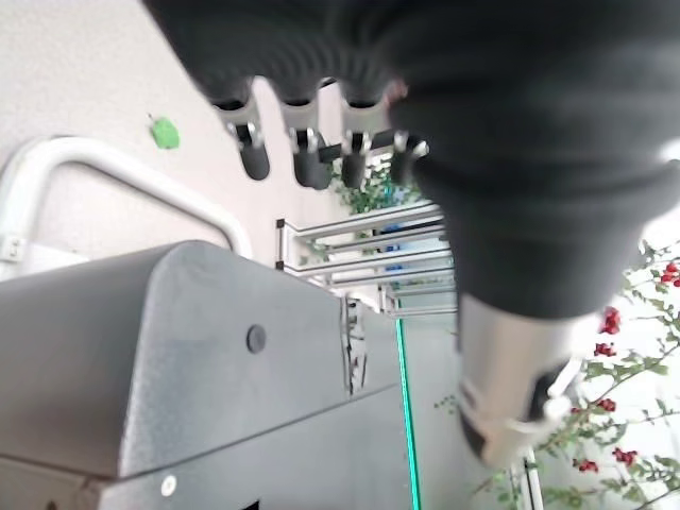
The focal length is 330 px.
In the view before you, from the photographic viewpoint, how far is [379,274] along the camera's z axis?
3.982ft

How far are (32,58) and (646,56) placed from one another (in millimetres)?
785

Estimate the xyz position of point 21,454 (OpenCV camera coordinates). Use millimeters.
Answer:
(-191, 105, 194)

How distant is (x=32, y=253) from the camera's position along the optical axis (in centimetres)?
47.0

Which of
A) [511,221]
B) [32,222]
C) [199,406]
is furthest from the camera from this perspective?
[32,222]

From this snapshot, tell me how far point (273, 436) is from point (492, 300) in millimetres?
254

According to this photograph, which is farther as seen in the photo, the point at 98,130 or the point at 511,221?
the point at 98,130

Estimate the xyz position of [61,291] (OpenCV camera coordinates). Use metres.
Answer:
(-0.198, 0.012, 0.232)

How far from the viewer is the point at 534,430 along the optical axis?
0.103 m

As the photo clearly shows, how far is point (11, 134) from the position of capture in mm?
482

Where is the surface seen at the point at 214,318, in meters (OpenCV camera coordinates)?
(-0.093, 0.030, 0.232)

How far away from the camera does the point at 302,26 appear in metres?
0.067

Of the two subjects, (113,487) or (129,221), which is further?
(129,221)

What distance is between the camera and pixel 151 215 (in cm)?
66.0

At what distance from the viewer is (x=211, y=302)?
0.232 meters

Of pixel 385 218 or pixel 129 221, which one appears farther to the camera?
pixel 385 218

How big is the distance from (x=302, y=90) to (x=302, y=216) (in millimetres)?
1116

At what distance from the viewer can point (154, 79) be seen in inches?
28.82

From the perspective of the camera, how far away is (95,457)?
0.174m

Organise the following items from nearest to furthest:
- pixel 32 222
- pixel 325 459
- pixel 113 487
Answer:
pixel 113 487, pixel 325 459, pixel 32 222

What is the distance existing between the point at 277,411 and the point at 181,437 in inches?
3.79

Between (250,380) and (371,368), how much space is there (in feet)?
0.935

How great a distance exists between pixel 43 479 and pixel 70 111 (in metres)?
0.624
